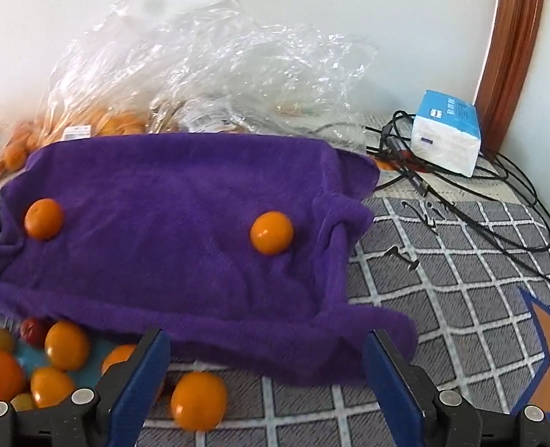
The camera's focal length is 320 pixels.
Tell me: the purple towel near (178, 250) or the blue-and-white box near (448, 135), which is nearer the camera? the purple towel
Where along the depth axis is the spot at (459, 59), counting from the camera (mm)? roughly 410 millimeters
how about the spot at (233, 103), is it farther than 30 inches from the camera nope
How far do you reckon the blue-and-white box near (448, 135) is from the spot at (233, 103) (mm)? roughly 254 millimeters
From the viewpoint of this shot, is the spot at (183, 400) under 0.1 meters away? nope
